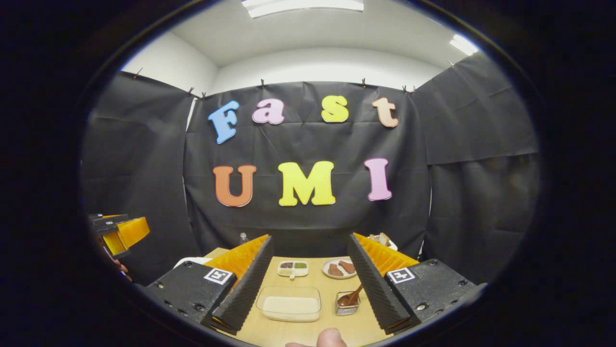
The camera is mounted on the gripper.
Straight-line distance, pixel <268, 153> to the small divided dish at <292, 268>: 822 mm.
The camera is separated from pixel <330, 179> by 991 mm.
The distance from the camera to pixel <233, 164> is 966 mm.
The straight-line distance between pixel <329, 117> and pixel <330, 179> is 500 mm.
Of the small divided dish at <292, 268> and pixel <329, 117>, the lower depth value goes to the small divided dish at <292, 268>.
